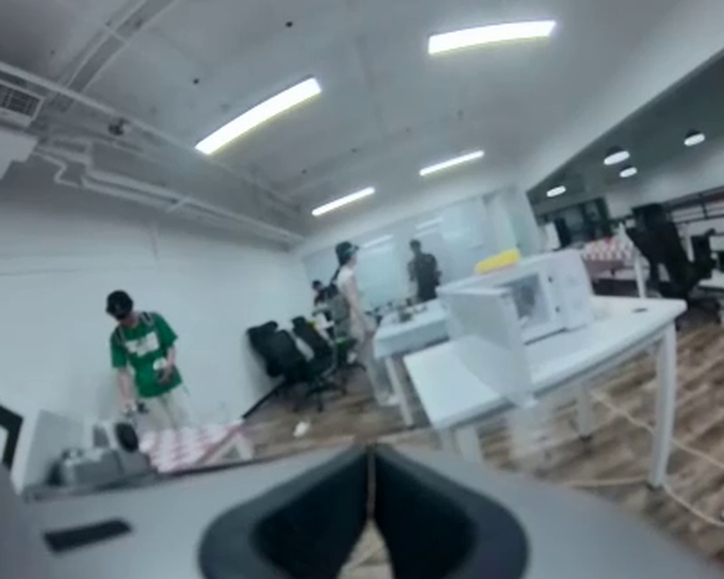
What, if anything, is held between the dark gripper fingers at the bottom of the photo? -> The gripper doesn't appear to be holding anything.
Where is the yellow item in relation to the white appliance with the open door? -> On top of it
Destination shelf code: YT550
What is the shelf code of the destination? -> The destination shelf code is YT550.
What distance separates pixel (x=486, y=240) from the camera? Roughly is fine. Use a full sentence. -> The distance between the camera and pixel (x=486, y=240) comes out to 5.3 m.
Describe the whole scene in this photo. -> A tilted wide-angle view shows a bright indoor workspace with white walls, long ceiling lights and a wood-look floor. Several people are standing around, and there are white tables, dark office chairs and a white microwave with its door open. The dark fingers of a gripper are visible at the bottom edge.
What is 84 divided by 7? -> 84 divided by 7 is 12.
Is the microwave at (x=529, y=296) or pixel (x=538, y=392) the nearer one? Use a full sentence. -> Looking at the microwave at (x=529, y=296) and pixel (x=538, y=392), the camera sits closer to pixel (x=538, y=392).
